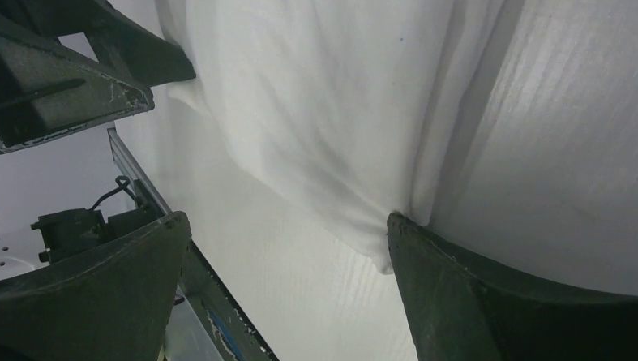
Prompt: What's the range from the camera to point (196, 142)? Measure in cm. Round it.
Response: 32 cm from the camera.

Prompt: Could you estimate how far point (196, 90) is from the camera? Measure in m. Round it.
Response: It's roughly 0.28 m from the lens.

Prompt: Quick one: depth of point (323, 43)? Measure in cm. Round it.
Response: It's about 14 cm away.

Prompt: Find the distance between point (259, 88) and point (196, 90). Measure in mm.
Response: Straight line: 117 mm.

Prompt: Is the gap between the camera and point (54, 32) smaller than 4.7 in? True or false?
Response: false

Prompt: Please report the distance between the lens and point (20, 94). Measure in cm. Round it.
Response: Estimated at 18 cm.

